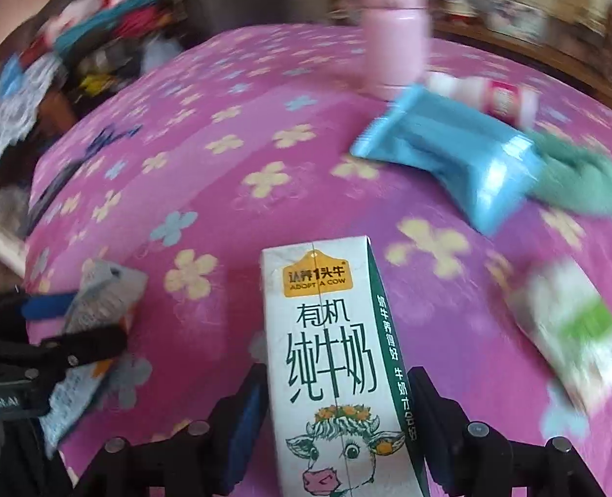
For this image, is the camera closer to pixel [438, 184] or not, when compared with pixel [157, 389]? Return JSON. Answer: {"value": false}
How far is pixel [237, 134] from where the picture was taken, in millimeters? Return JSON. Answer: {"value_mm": 299}
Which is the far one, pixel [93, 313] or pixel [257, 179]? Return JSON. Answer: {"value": "pixel [257, 179]"}
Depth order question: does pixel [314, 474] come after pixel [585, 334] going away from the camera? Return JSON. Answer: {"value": false}
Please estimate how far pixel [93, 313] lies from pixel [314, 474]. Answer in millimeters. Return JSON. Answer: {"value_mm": 142}
